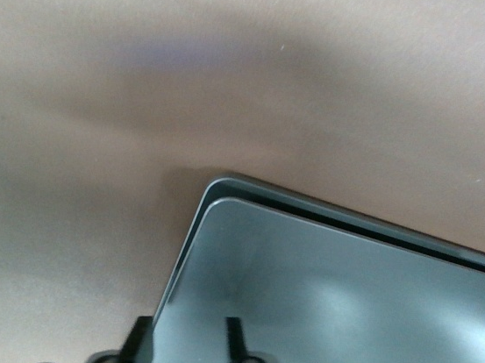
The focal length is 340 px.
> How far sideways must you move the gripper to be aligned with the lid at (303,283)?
Right by 2.4 inches.
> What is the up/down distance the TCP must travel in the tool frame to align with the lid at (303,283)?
Up by 0.8 inches.
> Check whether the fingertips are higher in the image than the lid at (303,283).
No.
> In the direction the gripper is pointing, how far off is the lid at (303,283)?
Roughly 0.7 inches.
